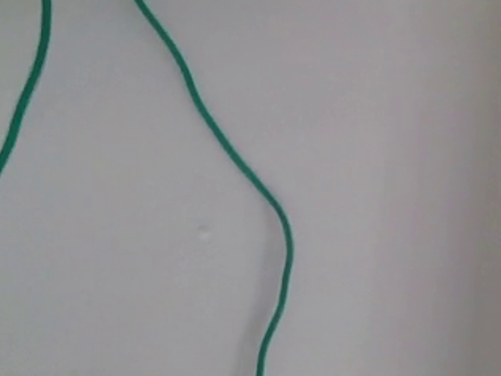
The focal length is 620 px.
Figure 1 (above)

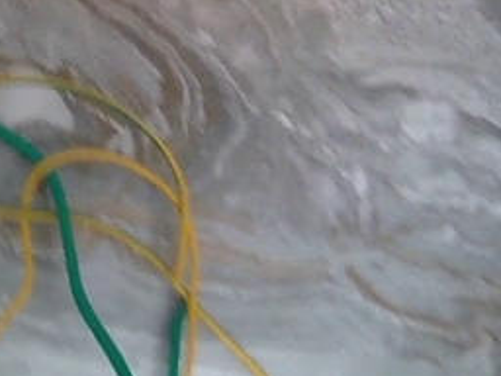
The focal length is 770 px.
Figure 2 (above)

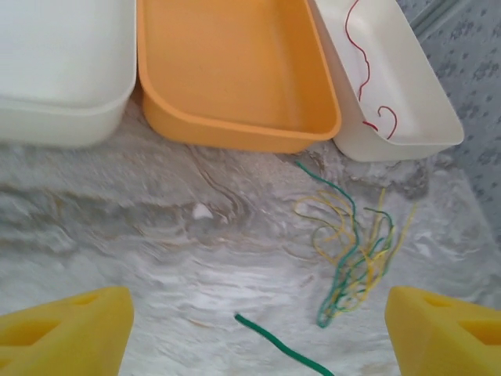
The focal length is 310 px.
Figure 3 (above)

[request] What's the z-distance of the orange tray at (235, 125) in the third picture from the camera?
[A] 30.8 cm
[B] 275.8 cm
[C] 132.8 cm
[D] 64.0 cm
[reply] A
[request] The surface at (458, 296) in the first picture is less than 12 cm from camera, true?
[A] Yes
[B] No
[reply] B
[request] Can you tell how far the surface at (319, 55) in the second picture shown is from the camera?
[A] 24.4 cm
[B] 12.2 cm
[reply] A
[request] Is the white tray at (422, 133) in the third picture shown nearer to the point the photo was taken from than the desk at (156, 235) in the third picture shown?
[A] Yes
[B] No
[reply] B
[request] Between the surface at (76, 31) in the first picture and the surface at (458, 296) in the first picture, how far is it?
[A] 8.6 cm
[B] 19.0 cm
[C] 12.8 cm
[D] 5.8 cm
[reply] B
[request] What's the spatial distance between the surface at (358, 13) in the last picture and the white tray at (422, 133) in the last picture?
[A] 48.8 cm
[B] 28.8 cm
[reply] B
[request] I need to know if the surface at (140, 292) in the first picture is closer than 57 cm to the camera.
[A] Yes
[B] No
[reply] A
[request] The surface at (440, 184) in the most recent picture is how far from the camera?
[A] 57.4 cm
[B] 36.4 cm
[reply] A
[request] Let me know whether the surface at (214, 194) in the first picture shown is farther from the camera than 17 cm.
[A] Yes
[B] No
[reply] A
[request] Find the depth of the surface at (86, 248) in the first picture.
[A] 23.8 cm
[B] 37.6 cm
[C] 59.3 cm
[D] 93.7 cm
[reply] A
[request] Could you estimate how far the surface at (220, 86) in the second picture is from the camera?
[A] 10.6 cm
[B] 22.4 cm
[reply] B
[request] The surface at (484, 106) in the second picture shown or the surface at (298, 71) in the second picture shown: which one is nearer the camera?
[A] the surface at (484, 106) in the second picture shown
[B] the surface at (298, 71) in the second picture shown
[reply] B
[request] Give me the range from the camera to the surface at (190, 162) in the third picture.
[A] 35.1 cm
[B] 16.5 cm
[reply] A
